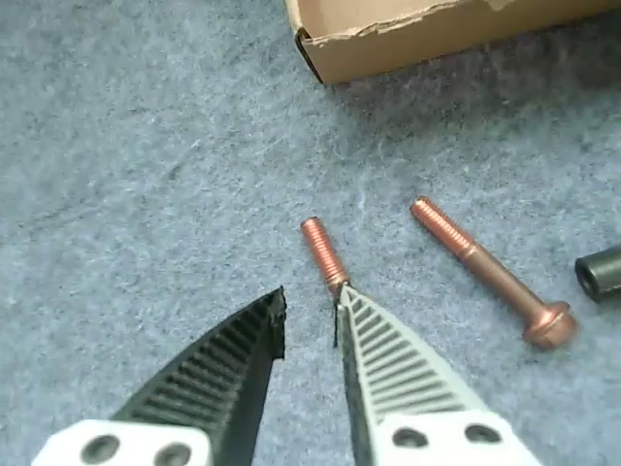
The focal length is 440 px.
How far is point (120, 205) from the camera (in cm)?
21.3
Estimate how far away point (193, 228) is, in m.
0.205
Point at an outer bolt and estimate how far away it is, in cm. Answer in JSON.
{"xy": [322, 254], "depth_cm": 18.5}
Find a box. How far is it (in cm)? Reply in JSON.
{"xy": [388, 44], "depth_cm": 14.8}
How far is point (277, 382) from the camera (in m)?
0.197
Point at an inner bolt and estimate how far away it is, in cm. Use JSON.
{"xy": [480, 273], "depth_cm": 16.8}
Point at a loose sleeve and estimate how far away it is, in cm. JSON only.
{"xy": [602, 273], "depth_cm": 15.4}
